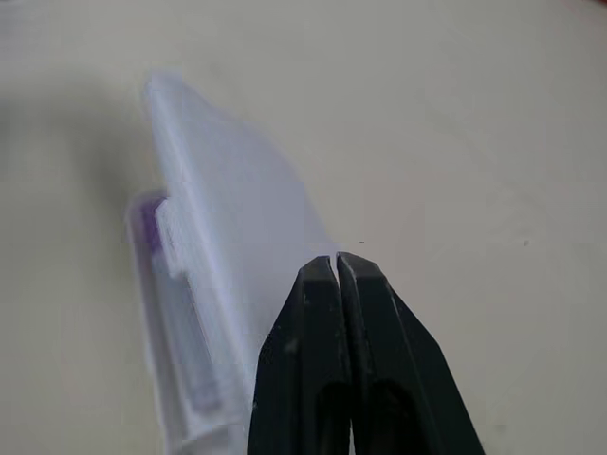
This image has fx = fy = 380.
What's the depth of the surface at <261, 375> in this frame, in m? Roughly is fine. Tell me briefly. About 0.06 m from the camera.
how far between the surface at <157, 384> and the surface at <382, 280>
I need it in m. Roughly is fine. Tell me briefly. ~0.13 m
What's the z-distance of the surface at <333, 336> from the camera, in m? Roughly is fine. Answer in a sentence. It's 0.06 m away.
